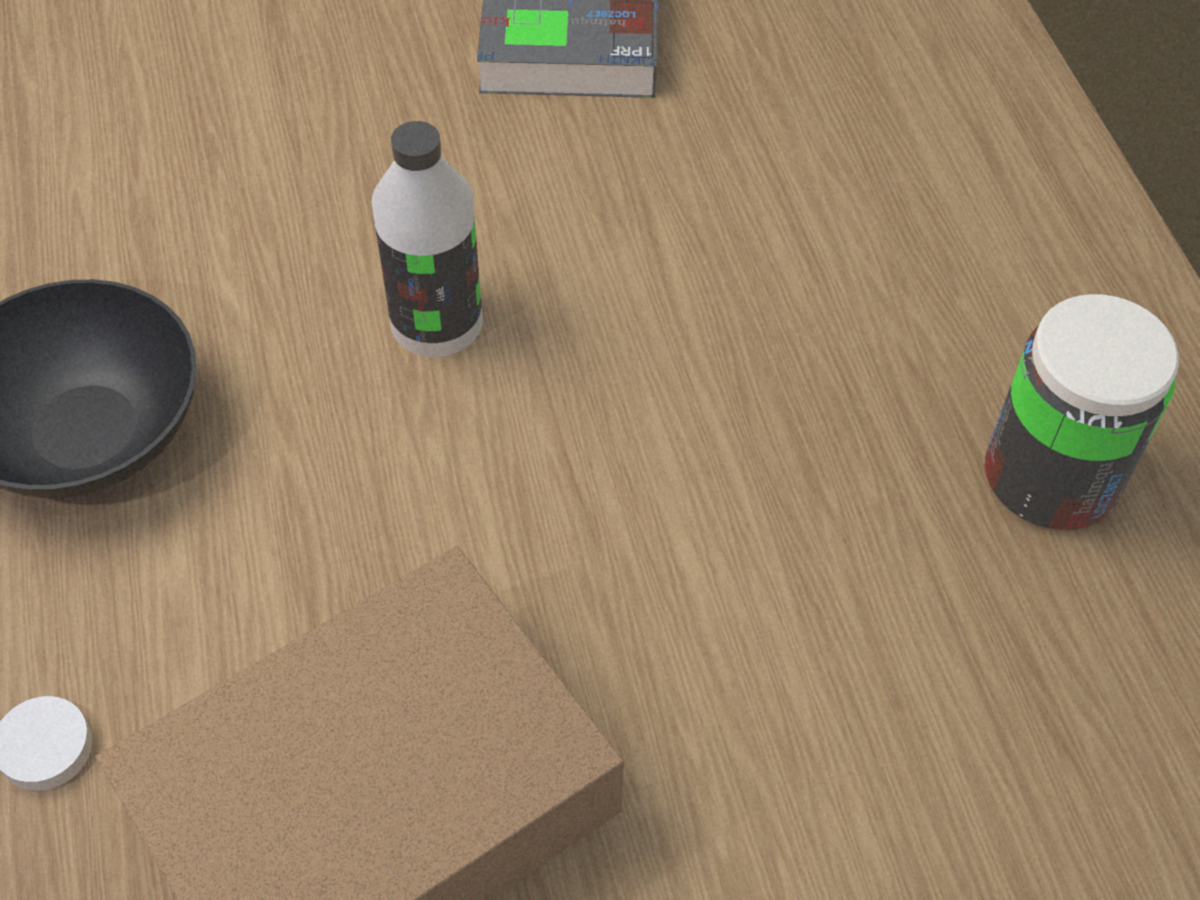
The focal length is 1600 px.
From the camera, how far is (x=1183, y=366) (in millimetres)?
1104

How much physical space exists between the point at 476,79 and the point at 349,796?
2.071 ft

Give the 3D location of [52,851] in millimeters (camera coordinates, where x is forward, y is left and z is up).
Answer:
(899, 308, -226)

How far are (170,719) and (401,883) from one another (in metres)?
0.160

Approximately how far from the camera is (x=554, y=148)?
1.216m

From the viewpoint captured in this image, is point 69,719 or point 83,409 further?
point 83,409

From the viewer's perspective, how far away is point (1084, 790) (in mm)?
926

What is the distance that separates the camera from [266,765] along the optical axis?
85.3 cm

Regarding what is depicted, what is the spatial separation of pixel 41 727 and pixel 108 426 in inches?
8.70

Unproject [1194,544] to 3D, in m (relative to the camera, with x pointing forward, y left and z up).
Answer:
(1.022, -0.380, -0.060)

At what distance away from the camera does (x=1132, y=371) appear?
3.039 ft

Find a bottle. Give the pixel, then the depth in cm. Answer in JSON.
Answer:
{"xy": [427, 246], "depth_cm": 100.9}

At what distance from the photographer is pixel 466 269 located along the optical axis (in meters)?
1.047

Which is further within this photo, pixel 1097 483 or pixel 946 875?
pixel 1097 483

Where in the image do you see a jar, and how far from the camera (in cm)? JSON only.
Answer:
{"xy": [1081, 411], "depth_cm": 92.9}

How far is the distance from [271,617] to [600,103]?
1.633ft

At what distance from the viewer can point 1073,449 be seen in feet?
3.120

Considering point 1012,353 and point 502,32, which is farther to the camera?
point 502,32

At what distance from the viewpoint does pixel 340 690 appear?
0.878 m
